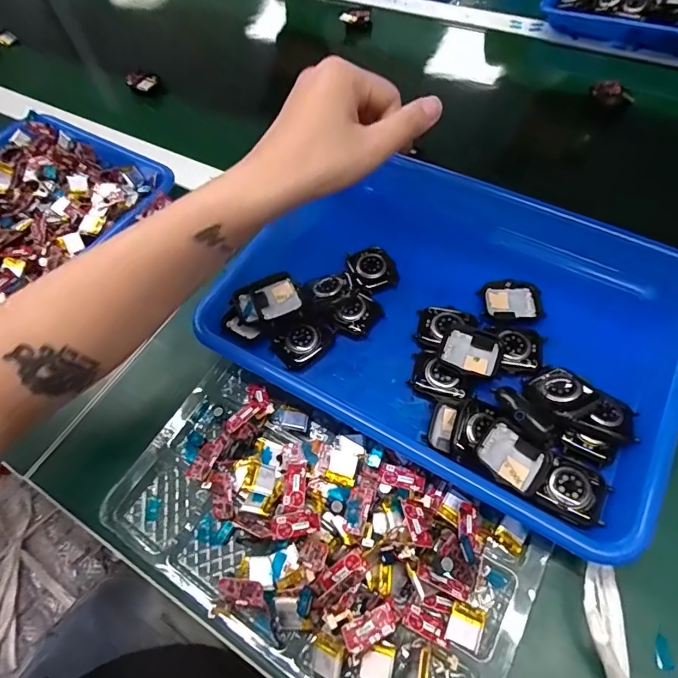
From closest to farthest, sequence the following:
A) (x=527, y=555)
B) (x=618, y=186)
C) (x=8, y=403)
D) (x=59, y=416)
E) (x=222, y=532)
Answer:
(x=8, y=403)
(x=527, y=555)
(x=222, y=532)
(x=59, y=416)
(x=618, y=186)

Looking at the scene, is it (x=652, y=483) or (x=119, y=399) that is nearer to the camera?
(x=652, y=483)

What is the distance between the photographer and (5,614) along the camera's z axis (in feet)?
2.39

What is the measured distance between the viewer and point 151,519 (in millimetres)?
305

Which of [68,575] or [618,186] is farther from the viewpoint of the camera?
[618,186]

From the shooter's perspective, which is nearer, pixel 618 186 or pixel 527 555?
pixel 527 555

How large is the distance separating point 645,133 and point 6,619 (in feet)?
4.96

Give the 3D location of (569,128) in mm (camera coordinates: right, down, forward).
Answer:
(513, -469, 975)

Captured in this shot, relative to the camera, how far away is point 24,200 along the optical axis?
44.8 cm

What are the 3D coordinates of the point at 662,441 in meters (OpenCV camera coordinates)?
(0.196, 0.062, 0.265)

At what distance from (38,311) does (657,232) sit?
114.3 centimetres

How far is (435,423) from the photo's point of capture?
295mm

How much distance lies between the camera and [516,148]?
101.9cm

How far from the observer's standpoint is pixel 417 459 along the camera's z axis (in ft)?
0.98

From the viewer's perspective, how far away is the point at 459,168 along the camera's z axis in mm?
1034

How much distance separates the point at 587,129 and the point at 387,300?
3.004ft

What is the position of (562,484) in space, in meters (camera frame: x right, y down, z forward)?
(0.135, 0.088, 0.264)

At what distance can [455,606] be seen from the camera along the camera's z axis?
9.76 inches

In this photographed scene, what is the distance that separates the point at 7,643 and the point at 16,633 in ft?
0.05

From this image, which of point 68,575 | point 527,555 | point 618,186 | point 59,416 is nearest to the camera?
point 527,555

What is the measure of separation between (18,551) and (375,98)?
966mm

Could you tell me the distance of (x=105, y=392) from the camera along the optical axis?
0.35m

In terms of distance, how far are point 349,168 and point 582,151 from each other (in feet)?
3.25
